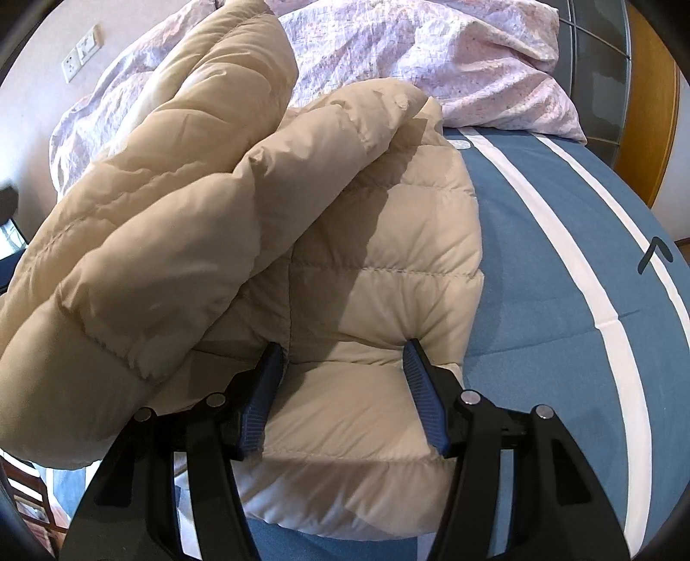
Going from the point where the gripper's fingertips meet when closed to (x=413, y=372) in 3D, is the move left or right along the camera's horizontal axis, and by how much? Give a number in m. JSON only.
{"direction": "right", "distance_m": 0.026}

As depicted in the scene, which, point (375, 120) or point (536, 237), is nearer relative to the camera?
point (375, 120)

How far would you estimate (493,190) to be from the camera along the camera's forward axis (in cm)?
20.8

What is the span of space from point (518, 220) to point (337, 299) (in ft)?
0.552

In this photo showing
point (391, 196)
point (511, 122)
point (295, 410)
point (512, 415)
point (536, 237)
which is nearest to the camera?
point (512, 415)

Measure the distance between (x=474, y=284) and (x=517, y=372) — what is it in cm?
5.7

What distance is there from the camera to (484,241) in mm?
171

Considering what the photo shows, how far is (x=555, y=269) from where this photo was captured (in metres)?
0.143

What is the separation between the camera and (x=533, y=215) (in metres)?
0.179

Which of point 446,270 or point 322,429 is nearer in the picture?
point 322,429

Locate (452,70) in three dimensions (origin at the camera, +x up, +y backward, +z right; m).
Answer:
(0.258, -0.234, 0.134)

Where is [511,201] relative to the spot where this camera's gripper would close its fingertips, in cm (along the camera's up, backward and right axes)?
(10.5, -6.5, 14.6)

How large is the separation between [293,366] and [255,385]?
0.114 feet

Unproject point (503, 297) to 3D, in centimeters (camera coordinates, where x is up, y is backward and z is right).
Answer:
(-1.1, -14.0, 9.7)

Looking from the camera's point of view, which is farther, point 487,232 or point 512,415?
point 487,232

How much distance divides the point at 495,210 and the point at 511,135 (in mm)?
211

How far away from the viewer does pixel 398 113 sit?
3.92 inches

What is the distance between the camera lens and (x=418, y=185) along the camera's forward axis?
113mm

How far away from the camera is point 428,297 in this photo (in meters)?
0.106

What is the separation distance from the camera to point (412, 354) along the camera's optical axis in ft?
0.334

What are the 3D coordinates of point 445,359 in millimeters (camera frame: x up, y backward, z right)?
(-35, -108, 44)

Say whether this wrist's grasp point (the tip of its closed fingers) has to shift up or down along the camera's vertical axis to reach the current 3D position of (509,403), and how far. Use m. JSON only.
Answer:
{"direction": "down", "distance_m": 0.025}

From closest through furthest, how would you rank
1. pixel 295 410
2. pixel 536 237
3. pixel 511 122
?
pixel 295 410
pixel 536 237
pixel 511 122

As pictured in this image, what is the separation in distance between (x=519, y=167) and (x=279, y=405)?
0.308 m

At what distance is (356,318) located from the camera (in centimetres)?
11.0

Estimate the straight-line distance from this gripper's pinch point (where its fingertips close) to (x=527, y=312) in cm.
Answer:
10.8

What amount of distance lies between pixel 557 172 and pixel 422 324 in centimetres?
27.9
